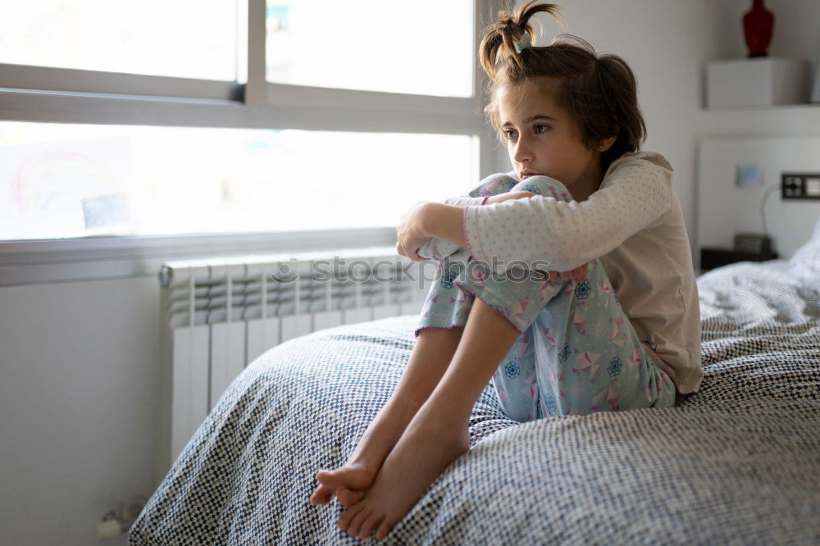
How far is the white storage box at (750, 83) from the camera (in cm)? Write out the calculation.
Endpoints: (703, 85), (810, 80)
Physical span ≈ 37.3 cm
Span in pixels = √((810 − 703)² + (85 − 80)²) = 107 px
Focal length ≈ 770 px
Distance = focal length × physical span ÷ span in pixels = 770 × 37.3 ÷ 107 = 268.4 cm
